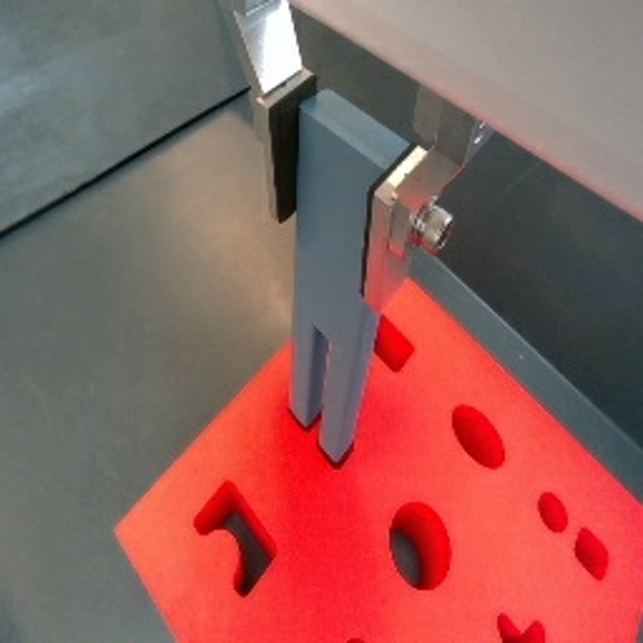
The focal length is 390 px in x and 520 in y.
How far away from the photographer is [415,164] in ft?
0.36

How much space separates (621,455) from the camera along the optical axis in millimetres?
312

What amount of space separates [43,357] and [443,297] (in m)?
0.33

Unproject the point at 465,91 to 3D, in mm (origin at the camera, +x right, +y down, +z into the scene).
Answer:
(29, -33, 74)

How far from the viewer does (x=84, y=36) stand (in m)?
0.36

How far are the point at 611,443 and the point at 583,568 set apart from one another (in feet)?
0.44

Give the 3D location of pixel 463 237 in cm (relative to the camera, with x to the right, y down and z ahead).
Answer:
(13.7, -5.8, 36.0)

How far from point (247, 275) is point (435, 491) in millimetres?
203

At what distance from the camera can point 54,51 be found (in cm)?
34.6

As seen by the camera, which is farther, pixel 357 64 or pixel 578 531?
pixel 357 64

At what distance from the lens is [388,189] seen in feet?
0.36

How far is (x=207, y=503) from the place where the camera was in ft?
0.69

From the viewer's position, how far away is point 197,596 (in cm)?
19.1

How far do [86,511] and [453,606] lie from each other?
8.80 inches

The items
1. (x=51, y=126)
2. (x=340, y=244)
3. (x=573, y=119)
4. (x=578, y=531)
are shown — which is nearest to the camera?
(x=573, y=119)

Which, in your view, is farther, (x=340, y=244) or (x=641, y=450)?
(x=641, y=450)

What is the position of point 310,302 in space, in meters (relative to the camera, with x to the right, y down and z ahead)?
(-0.002, -0.006, 0.172)

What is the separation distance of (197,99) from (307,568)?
14.83 inches

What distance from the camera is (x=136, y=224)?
0.35 m

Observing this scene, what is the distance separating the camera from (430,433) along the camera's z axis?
9.67 inches

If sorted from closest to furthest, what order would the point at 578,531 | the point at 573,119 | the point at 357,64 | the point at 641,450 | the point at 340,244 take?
the point at 573,119, the point at 340,244, the point at 578,531, the point at 641,450, the point at 357,64

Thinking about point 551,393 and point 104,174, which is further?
point 104,174

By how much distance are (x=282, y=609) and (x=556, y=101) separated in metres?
0.20
